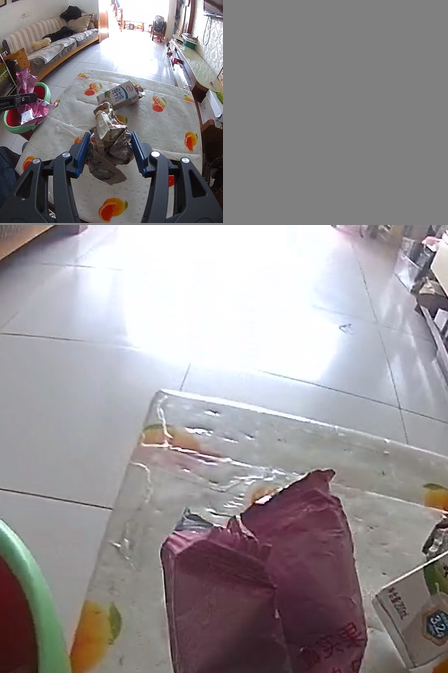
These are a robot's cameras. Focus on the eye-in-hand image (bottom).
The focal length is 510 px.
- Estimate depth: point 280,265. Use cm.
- 218.3cm
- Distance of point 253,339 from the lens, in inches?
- 60.9in
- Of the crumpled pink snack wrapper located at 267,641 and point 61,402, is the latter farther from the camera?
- yes
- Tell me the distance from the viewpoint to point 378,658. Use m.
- 0.282m
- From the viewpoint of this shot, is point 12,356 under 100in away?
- yes
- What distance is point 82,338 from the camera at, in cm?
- 140.0cm
